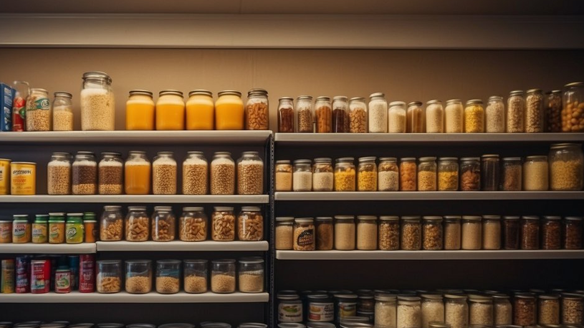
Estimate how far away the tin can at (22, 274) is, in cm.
191.5
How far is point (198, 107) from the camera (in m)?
1.903
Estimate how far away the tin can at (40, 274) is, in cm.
190.5
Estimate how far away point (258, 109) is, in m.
1.901
